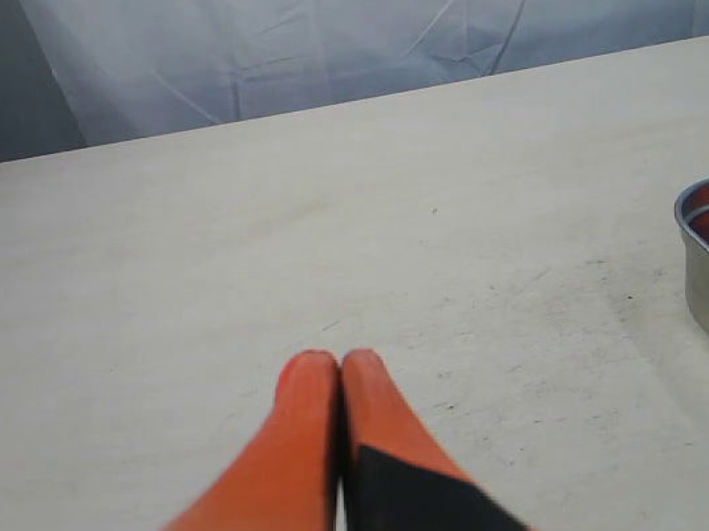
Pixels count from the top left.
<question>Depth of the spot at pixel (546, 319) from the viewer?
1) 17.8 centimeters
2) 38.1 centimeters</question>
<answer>2) 38.1 centimeters</answer>
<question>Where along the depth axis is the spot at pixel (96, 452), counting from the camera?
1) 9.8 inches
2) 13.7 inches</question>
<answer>2) 13.7 inches</answer>
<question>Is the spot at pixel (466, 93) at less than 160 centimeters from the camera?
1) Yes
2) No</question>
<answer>1) Yes</answer>
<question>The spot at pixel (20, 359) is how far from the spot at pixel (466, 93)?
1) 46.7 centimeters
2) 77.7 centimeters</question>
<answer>1) 46.7 centimeters</answer>
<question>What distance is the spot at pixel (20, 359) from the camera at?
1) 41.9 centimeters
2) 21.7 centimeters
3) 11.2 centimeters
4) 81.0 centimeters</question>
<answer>1) 41.9 centimeters</answer>
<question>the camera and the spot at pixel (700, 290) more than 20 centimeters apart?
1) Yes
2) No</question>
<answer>1) Yes</answer>
